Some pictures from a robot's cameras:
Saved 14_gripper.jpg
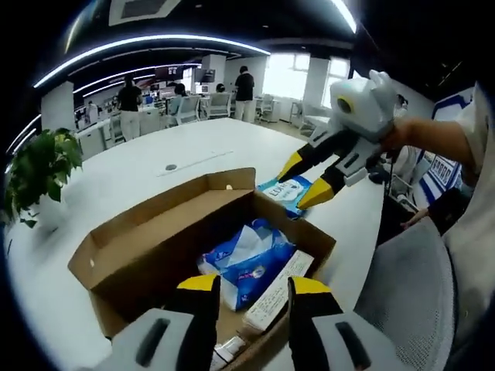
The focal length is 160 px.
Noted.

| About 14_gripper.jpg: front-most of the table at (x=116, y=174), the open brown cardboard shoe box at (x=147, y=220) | The open brown cardboard shoe box |
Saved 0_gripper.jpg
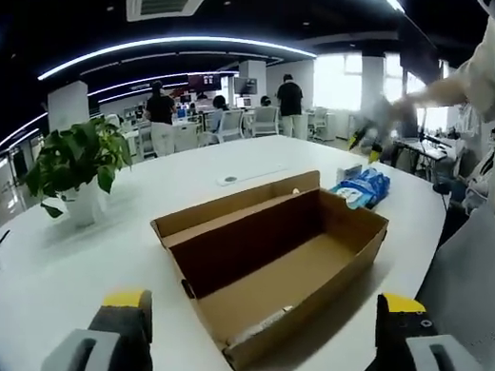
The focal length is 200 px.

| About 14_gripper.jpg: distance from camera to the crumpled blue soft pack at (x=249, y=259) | 19.6 centimetres |
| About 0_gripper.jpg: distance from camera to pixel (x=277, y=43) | 386.2 centimetres |
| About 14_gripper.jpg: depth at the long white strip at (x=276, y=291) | 16.1 centimetres |
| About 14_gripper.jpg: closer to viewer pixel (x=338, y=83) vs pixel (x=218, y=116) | Pixel (x=338, y=83) |
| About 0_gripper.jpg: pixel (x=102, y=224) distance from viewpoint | 45.0 centimetres |
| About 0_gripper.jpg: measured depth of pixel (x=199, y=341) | 19.2 centimetres |
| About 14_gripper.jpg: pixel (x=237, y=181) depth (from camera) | 30.0 centimetres |
